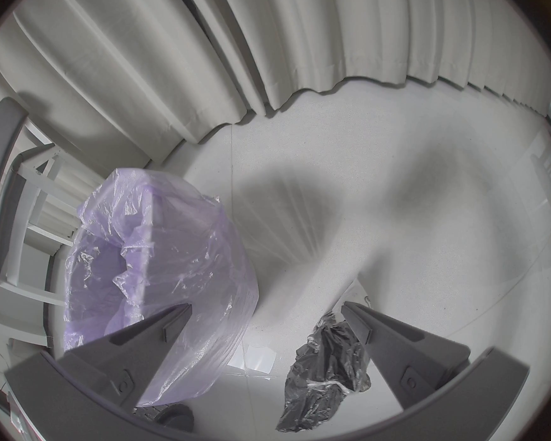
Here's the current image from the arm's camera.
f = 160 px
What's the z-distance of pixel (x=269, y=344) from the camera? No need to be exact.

9 inches

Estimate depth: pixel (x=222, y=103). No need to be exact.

17 inches

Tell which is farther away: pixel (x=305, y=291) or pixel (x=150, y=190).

pixel (x=305, y=291)

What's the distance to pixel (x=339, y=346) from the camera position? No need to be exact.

4 inches

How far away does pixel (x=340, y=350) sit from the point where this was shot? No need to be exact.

4 inches

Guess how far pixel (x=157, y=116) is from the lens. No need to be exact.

18 inches

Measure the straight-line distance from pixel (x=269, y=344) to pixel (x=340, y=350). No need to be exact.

7 inches

